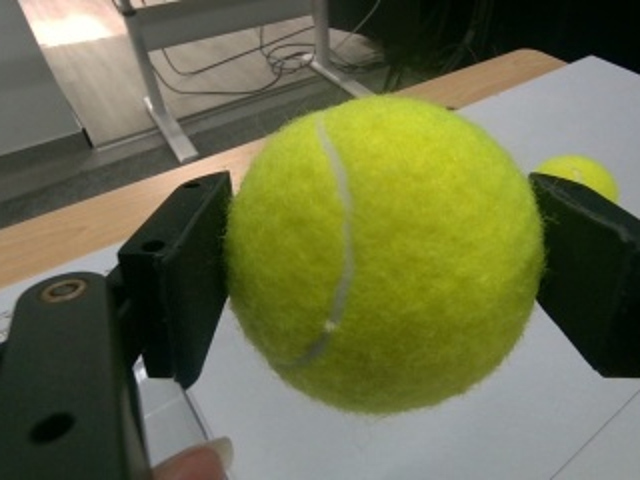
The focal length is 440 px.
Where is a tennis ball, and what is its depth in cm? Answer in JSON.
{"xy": [383, 255], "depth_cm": 7.8}
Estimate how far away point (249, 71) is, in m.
2.11
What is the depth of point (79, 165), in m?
1.55
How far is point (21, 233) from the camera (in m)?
0.38
